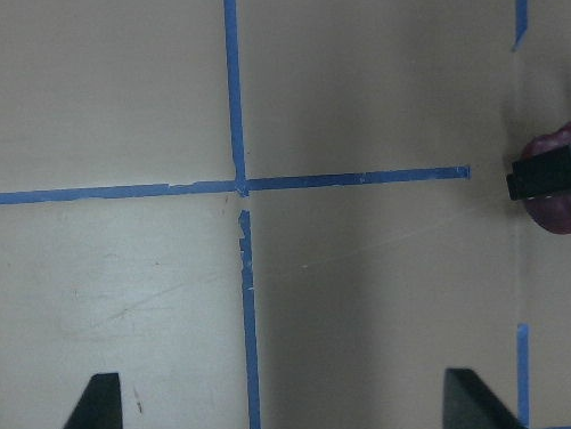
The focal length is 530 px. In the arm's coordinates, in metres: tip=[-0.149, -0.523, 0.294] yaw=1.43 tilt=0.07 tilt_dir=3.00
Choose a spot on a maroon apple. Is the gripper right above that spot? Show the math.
Maroon apple: pixel (568, 217)
Where the gripper would land: (255, 244)
Gap right in the image ~ 0.235 m
Gap up in the image ~ 0.024 m
Image right, in the arm's axes = (cos(yaw), sin(yaw)) = (cos(1.43), sin(1.43)) = (0.140, 0.990)
Image up, in the arm's axes = (-sin(yaw), cos(yaw)) = (-0.990, 0.140)
Move = gap right * image right + gap up * image up = 0.235 * (0.140, 0.990) + 0.024 * (-0.990, 0.140) = (0.009, 0.236) m
New position = tip + move = (-0.149, -0.523) + (0.009, 0.236) = (-0.140, -0.287) m
Distance to move = sqrt(0.009**2 + 0.236**2) = 0.236 m
Lined up (within 0.02 m)? 0.236 >= 0.02, so no
